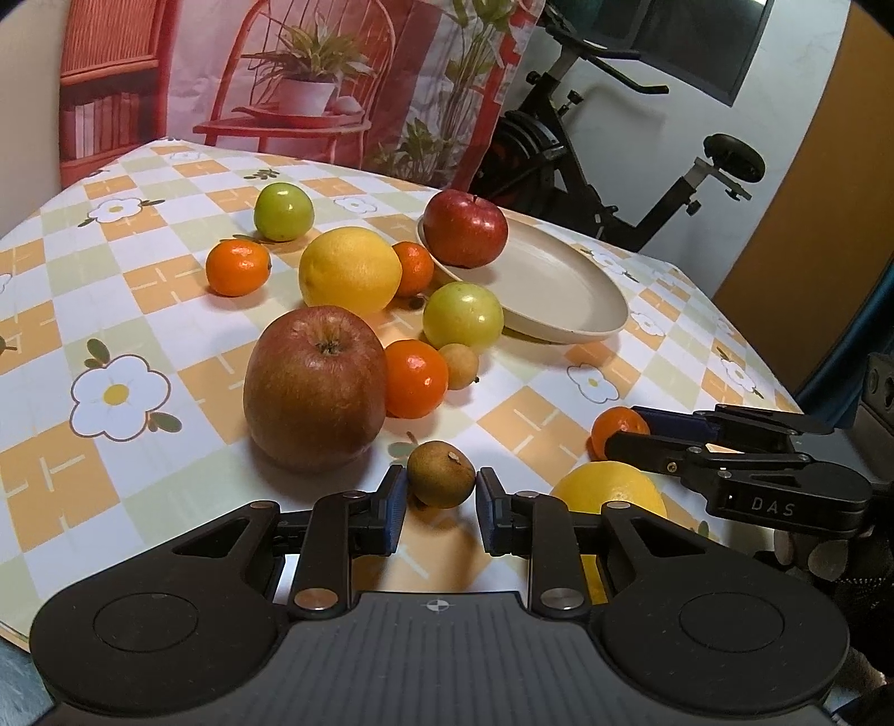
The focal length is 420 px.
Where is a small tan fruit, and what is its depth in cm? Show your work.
Pixel: (459, 365)
Endpoints: (455, 343), (467, 386)
Size in the image = √((467 − 455)² + (386 − 343)²) = 45 px
Physical size ≈ 2.3 cm
Depth = focal length × physical size / size in the image = 420 × 2.3 / 45 = 21.5 cm
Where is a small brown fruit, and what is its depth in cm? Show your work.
Pixel: (441, 473)
Endpoints: (441, 441), (441, 509)
Size in the image = 509 − 441 = 68 px
Physical size ≈ 2.6 cm
Depth = focal length × physical size / size in the image = 420 × 2.6 / 68 = 16.1 cm
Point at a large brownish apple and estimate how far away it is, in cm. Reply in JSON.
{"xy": [315, 386], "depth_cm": 14.0}
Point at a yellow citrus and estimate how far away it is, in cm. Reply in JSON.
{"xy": [349, 268], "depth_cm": 21.5}
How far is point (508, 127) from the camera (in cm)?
124.9
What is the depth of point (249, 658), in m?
0.04
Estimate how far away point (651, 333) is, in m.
0.38
